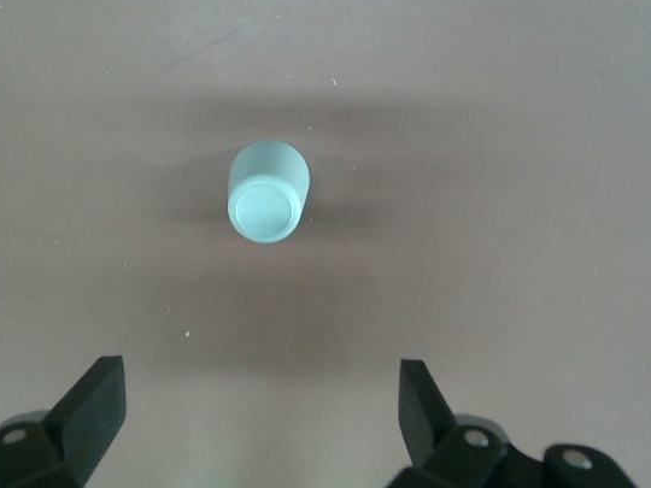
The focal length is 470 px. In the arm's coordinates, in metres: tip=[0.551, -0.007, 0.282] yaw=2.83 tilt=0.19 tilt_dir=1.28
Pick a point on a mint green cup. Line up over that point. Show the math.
Mint green cup: pixel (265, 192)
Going straight down, the gripper lands at: (279, 200)
Error right in the picture ≈ -0.009 m
Error up in the picture ≈ 0.006 m
Picture right, in the arm's axes = (cos(yaw), sin(yaw)) = (cos(2.83), sin(2.83)) = (-0.952, 0.307)
Picture up, in the arm's axes = (-sin(yaw), cos(yaw)) = (-0.307, -0.952)
Move = error right × picture right + error up × picture up = -0.009 × (-0.952, 0.307) + 0.006 × (-0.307, -0.952) = (0.007, -0.008) m
Goal = tip + move = (0.551, -0.007) + (0.007, -0.008) = (0.558, -0.015) m
Length of the move = √(0.007² + (-0.008)²) = 0.011 m
Lined up before moving (within 0.02 m)? 0.011 < 0.02, so yes
